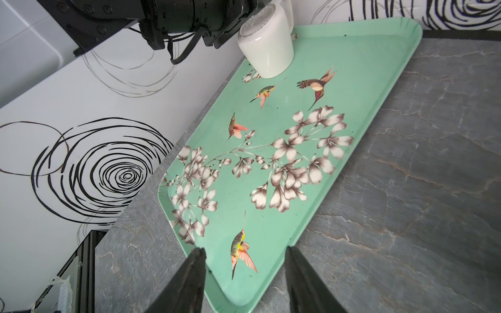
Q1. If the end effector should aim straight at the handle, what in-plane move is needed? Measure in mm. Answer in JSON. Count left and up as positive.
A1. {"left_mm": -79, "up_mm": 155}

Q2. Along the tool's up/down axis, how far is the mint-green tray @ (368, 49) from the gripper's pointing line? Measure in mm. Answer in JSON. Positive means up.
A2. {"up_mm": 103}

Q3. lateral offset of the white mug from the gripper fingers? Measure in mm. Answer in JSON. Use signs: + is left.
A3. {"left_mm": -38}

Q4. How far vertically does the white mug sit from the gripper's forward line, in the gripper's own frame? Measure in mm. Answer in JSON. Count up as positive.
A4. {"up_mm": 115}

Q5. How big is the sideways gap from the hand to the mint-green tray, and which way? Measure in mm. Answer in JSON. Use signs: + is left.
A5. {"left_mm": -194}

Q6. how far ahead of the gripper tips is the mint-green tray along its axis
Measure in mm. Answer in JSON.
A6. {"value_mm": 246}

